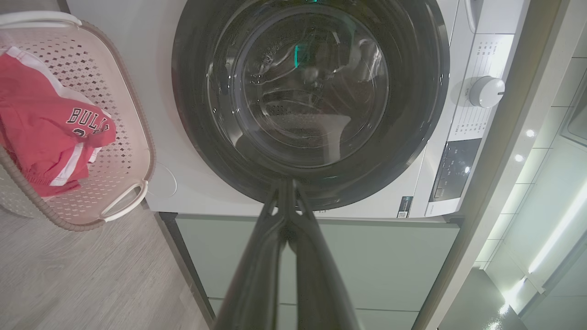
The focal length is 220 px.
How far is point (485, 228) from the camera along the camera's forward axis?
54.8 centimetres

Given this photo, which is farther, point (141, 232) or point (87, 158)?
point (141, 232)

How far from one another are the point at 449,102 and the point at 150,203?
2.530ft

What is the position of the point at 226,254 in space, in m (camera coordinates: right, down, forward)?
(-0.218, 0.262, 0.722)

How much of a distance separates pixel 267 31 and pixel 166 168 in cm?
39.6

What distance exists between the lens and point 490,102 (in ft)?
1.340

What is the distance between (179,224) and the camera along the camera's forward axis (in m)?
0.674

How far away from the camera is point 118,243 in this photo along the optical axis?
56.6 cm

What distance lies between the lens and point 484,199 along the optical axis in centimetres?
52.6

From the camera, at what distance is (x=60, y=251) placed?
425 mm

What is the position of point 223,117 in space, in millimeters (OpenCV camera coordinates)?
(-142, -114, 450)

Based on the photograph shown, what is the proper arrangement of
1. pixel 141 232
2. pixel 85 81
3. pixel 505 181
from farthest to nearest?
pixel 141 232 → pixel 505 181 → pixel 85 81

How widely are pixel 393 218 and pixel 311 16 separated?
49.1 cm

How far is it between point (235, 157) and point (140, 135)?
0.674ft

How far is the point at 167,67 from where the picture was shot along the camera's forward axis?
43.8cm

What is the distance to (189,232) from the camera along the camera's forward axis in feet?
2.247

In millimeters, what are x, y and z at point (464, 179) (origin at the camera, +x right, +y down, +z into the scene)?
(400, 13, 516)

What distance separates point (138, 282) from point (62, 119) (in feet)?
1.709

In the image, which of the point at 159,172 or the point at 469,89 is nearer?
the point at 469,89

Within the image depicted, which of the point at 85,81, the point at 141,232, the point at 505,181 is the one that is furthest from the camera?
the point at 141,232

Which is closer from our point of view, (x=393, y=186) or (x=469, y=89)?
(x=469, y=89)

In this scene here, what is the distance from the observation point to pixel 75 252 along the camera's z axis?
0.454 metres
